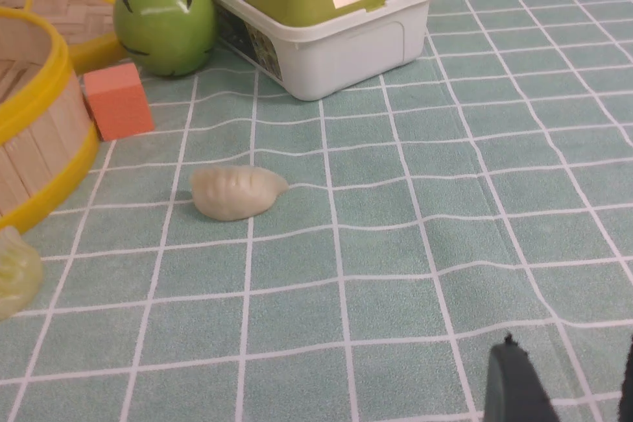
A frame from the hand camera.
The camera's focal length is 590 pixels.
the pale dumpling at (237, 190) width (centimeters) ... 3.0
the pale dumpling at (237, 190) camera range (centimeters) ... 32.8
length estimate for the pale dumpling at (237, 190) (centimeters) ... 5.3
